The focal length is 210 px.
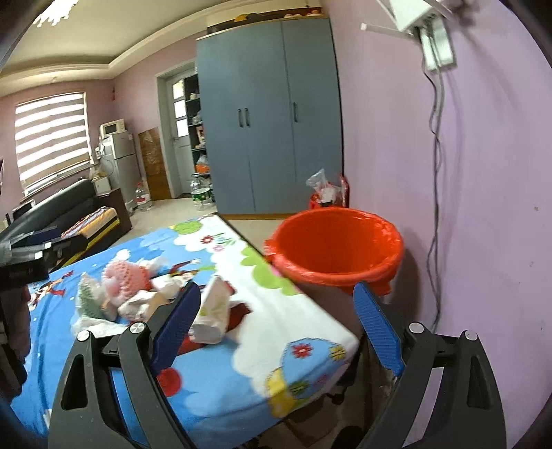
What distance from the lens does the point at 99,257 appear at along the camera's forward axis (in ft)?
1.56

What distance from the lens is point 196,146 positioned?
245.5 centimetres

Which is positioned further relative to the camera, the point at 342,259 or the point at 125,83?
the point at 125,83

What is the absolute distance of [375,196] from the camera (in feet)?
2.44

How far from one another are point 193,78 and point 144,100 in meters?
1.21

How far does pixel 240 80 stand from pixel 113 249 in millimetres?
1640

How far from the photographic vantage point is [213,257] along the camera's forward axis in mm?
445

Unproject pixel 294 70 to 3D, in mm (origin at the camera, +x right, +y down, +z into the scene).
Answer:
(136, -1273, 1379)

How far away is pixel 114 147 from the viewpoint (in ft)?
7.86

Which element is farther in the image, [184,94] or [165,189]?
[165,189]

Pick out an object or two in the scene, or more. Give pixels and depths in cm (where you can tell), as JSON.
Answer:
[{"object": "pink foam net", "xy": [126, 275]}, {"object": "cartoon tablecloth", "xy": [304, 325], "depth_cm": 26.9}, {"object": "paper cup", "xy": [214, 311], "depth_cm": 25.7}, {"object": "orange-red lined bin", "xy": [335, 242], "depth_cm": 52.9}]

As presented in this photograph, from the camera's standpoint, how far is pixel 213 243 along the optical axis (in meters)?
0.50

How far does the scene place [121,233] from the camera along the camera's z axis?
201.1 cm

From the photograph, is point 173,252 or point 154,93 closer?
point 173,252

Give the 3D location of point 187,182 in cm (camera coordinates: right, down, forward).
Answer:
(-151.6, -75.0, 328.4)

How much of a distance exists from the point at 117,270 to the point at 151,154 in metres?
3.41

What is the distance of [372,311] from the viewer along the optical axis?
8.5 centimetres

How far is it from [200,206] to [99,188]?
72.64 inches
